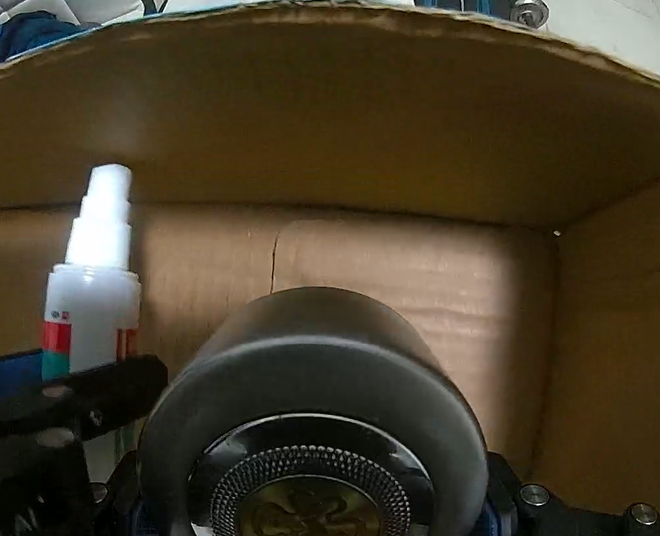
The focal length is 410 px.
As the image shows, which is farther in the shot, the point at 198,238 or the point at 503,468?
the point at 198,238

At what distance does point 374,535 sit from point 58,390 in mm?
75

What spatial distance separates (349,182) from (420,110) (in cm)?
5.2

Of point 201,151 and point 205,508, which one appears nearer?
point 205,508

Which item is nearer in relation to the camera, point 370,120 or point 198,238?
point 370,120

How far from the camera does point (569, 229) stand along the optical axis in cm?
14.4

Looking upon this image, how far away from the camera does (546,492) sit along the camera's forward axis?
7.2 centimetres

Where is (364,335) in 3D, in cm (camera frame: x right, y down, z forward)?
(0.6, 1.2, 7.5)

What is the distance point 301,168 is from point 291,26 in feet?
0.22

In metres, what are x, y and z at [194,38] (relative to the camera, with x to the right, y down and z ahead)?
(-0.027, -0.047, 0.070)

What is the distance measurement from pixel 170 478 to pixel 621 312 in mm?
135

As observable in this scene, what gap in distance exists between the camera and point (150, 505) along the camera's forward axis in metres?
0.07

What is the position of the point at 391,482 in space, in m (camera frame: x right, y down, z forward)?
(0.012, 0.040, 0.069)

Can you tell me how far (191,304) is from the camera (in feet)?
0.56

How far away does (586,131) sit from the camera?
83 mm

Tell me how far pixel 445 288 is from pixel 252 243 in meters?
0.08

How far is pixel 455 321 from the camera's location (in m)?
0.16

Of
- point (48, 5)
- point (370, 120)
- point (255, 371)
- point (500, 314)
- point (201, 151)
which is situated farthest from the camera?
point (48, 5)

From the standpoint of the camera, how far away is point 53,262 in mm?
178

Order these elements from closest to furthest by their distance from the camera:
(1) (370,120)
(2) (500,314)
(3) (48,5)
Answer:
1. (1) (370,120)
2. (2) (500,314)
3. (3) (48,5)

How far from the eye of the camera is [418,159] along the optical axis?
0.12 meters

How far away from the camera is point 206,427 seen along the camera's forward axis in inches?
2.73

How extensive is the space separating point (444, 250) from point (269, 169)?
0.08 metres
